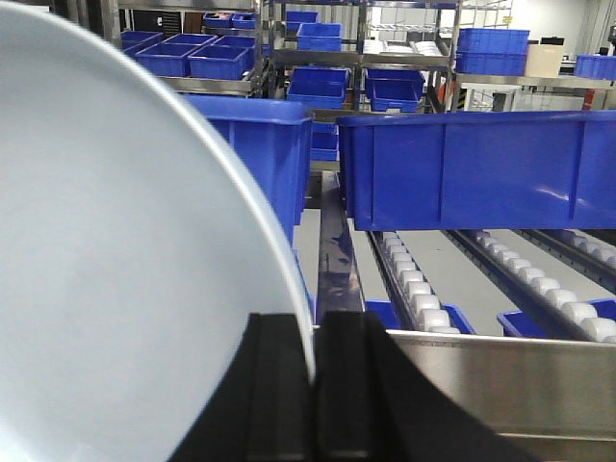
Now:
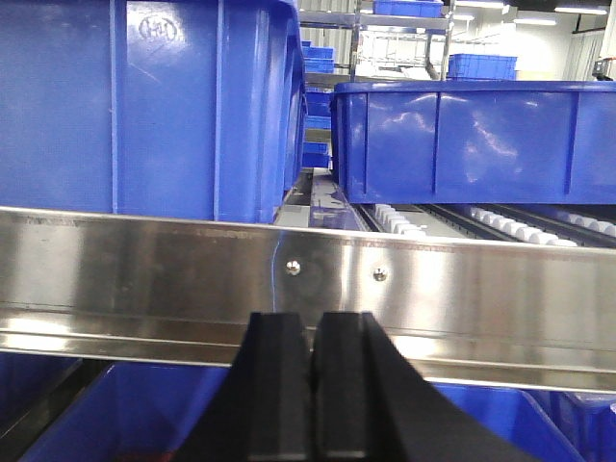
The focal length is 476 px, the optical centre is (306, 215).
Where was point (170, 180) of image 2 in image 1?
hidden
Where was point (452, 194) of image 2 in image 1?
[458, 220]
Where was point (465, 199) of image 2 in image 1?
[470, 225]
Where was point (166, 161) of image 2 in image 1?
hidden
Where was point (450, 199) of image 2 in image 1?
[456, 225]
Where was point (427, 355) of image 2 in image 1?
hidden
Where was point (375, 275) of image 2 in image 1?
hidden
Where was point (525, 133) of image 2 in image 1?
[530, 160]
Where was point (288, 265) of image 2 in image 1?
hidden
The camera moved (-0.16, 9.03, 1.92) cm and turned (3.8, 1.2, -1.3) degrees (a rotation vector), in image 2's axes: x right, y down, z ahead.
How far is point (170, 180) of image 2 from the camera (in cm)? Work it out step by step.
Match in image 1: hidden, so can't triangulate
Depth ≈ 30.9 cm
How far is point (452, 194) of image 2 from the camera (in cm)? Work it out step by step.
Match in image 1: (458, 220)
Lens distortion: small
Corrected for the turn = (458, 220) rotated by (-3.8, -1.2, 1.3) degrees = (447, 255)
Shift in y = 255 - 194 = 61 px
Pixels from centre = 255 - 215 = 40 px
Depth = (focal length * move down - pixels from centre * move ahead) / shift = (476 * 9.03 - 40 * 1.92) / 61 = (4298.28 - 76.8) / 61 = 4221.48 / 61 = 69.2 cm
